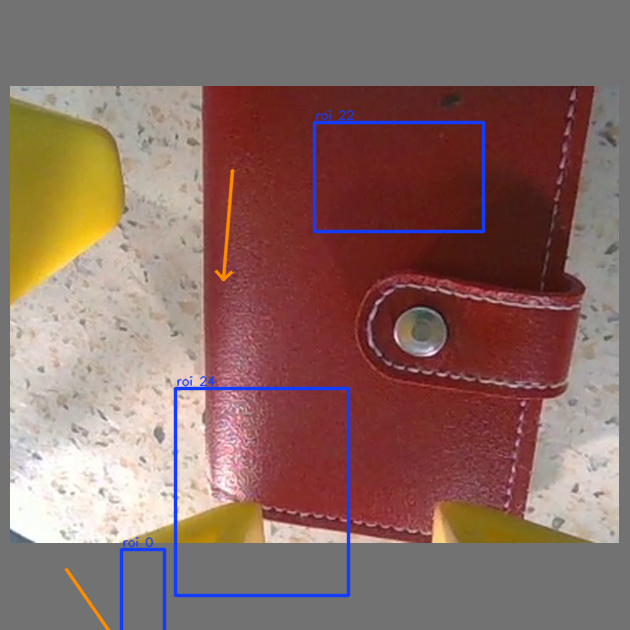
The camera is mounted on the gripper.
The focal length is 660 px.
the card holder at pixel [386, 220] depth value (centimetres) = 12.0
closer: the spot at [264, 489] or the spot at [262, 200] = spot at [262, 200]
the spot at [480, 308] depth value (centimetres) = 11.8
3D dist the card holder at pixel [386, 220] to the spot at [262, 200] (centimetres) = 2.4
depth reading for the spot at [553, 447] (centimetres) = 14.7
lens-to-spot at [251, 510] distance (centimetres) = 8.7
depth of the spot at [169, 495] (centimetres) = 19.2
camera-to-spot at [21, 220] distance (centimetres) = 8.8
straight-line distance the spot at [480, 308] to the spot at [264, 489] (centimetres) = 6.5
